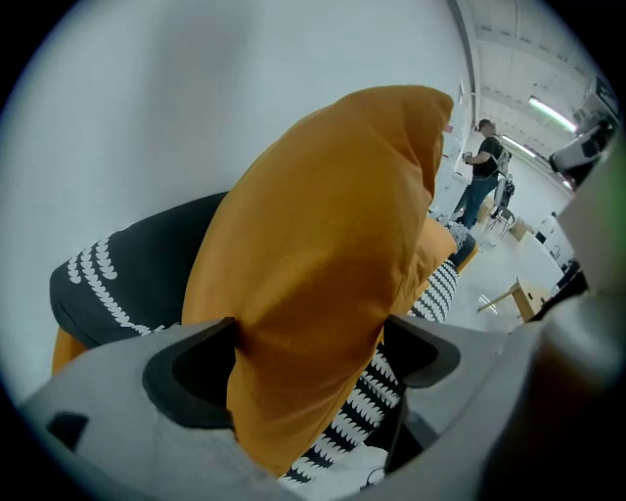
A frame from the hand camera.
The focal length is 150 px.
Q1. How far into the scene is the surface at (433, 237), counting from the camera?
A: 151 millimeters B: 317 millimeters C: 666 millimeters
A1. B

Q2. How far back from the surface at (338, 318) is the surface at (228, 189) along the optical axis?
A: 139 millimeters B: 281 millimeters
A2. B

Q3. State how much farther from the camera the surface at (211, 141) is than the surface at (380, 153).
A: 187 millimeters B: 97 millimeters C: 362 millimeters
A3. A

